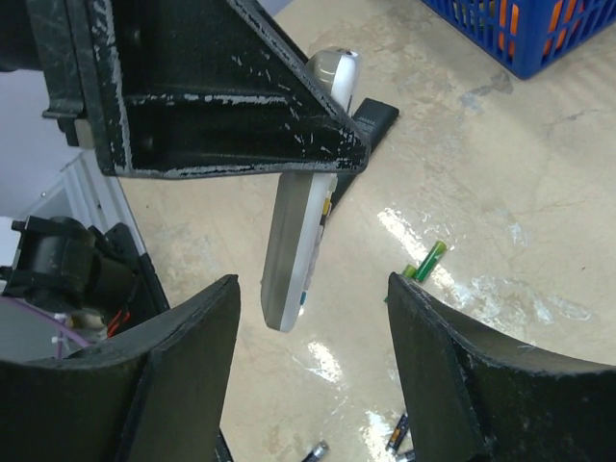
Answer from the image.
Camera distance of the surface at x=361, y=337?
[1] 128 mm
[2] 361 mm
[3] 215 mm
[4] 606 mm
2
Depth of the surface at x=338, y=148 from the viewer?
[1] 632 mm
[2] 373 mm
[3] 221 mm
[4] 131 mm
4
Which is nearest the camera out of the surface at x=592, y=354 and the surface at x=392, y=102?
[1] the surface at x=592, y=354
[2] the surface at x=392, y=102
1
Next: depth of the surface at x=578, y=268 minus depth of the surface at x=198, y=143.
[1] 352 mm
[2] 194 mm
2
What's the z-distance of the surface at x=246, y=170 from the camera?
[1] 125 mm
[2] 71 mm
1
Find the real distance, not the image one, between the surface at x=338, y=148 and the surface at x=246, y=170.
[1] 15 mm
[2] 32 mm
[3] 67 mm
2
Straight-line distance, the surface at x=198, y=143 to the surface at x=392, y=102?
[1] 371 mm
[2] 570 mm
1
